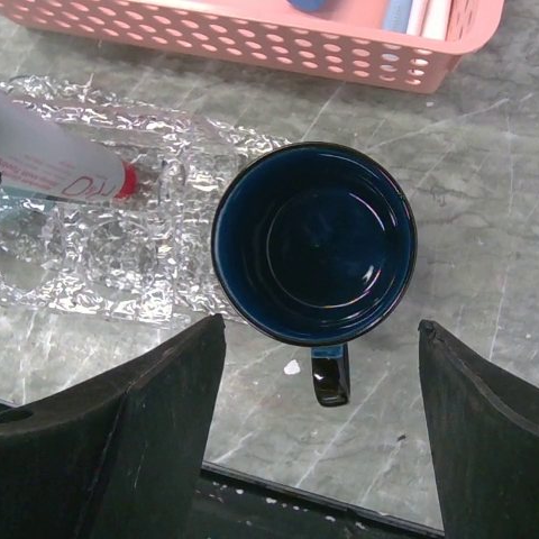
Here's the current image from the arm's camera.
From fingertips to the dark blue mug at [314, 241], what's the distance? Measure in inches.
5.6 inches

